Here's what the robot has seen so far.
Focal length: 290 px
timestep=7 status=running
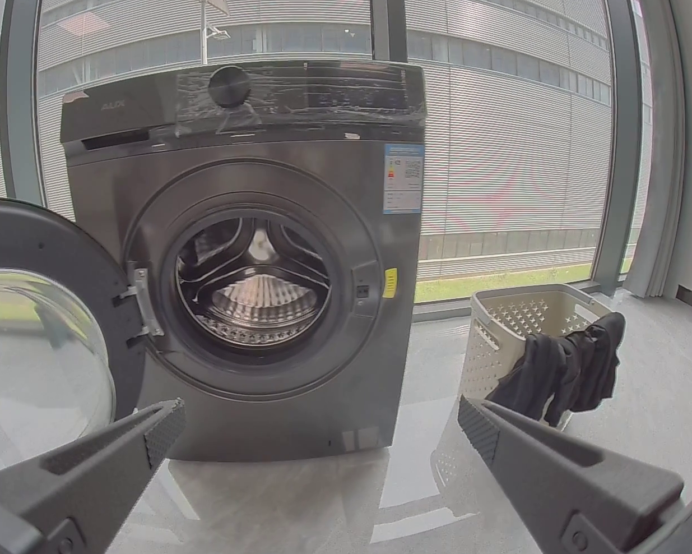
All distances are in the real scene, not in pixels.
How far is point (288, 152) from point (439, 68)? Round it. 98 centimetres
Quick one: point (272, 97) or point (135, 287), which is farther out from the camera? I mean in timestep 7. Point (135, 287)
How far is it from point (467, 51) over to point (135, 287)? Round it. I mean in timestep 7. 139 centimetres
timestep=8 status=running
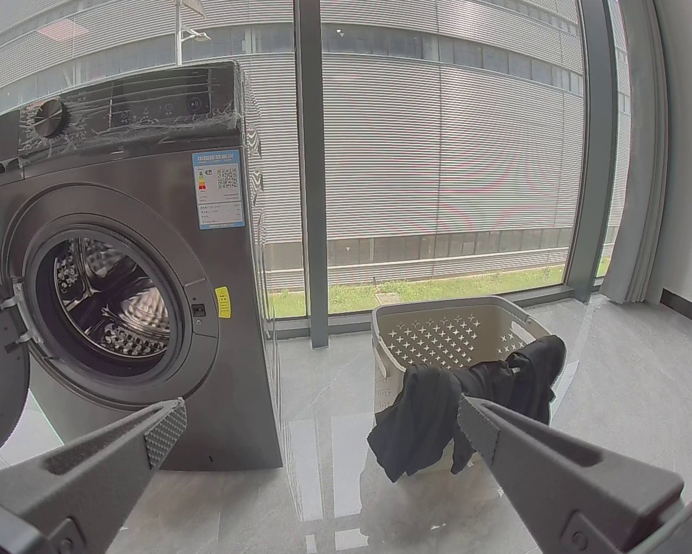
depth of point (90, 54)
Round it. 65 centimetres
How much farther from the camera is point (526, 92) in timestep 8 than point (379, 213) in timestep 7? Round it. 62 centimetres
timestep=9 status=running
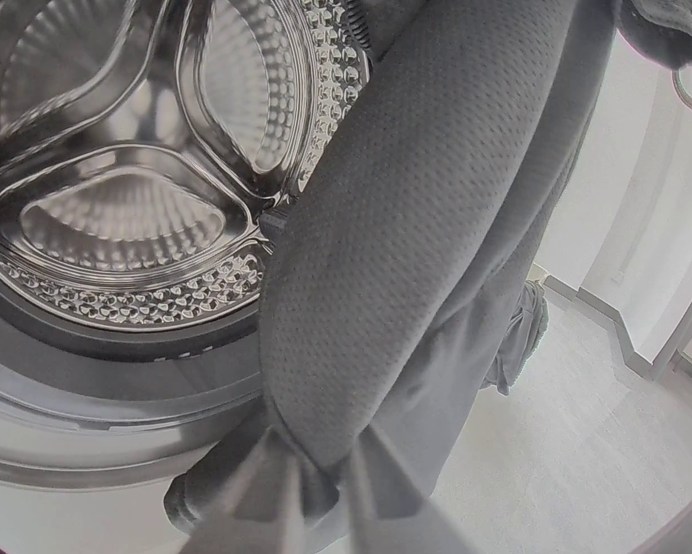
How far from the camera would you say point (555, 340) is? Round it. 137 centimetres
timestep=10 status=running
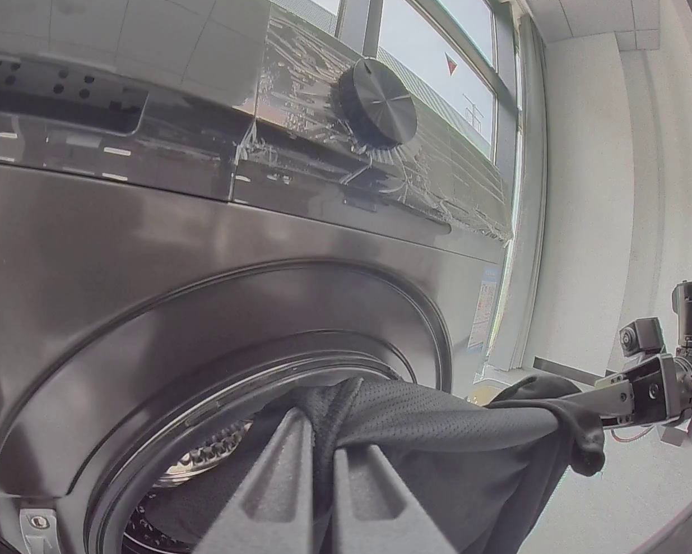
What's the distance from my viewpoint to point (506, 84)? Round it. 166 centimetres
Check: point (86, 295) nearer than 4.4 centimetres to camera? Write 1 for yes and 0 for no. 0
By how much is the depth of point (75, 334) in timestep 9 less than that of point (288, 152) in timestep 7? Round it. 26 centimetres
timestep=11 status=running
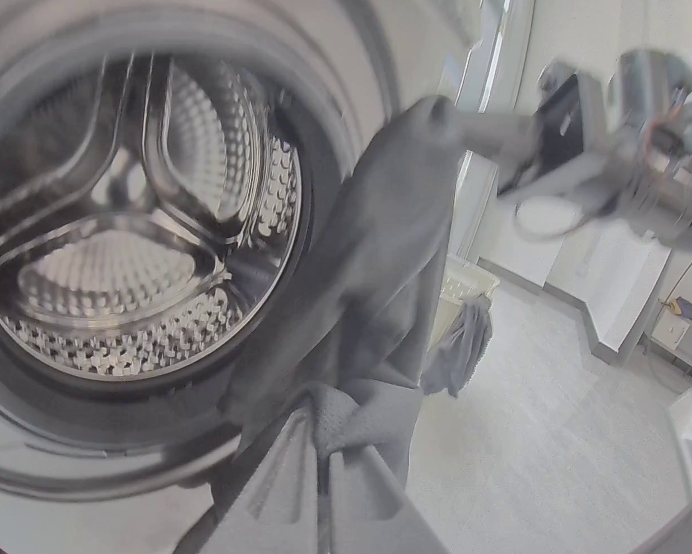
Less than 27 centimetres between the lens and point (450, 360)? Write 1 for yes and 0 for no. 0
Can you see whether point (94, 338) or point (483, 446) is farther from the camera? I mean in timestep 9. Point (483, 446)
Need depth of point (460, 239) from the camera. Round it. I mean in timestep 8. 128 centimetres
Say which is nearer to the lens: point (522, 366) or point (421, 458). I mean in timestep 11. Point (421, 458)
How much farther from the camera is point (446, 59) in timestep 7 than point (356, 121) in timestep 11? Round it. 74 centimetres
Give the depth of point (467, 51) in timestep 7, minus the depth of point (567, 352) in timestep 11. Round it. -51 centimetres
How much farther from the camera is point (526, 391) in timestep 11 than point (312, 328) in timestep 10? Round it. 85 centimetres
